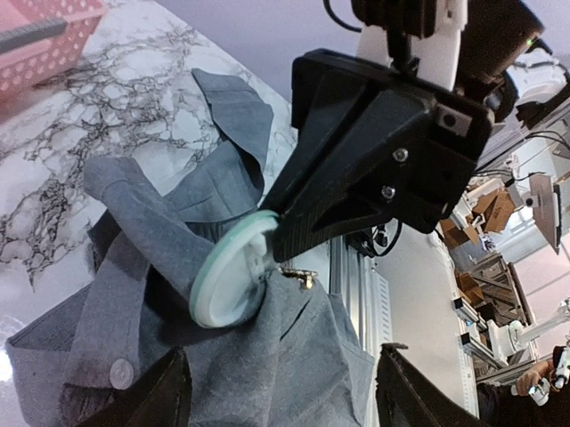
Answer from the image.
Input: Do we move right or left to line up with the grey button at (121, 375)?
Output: left
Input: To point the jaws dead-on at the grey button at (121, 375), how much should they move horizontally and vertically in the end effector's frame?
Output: 74 millimeters to the left and 30 millimeters down
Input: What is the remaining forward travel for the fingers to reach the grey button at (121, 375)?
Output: about 7 millimeters
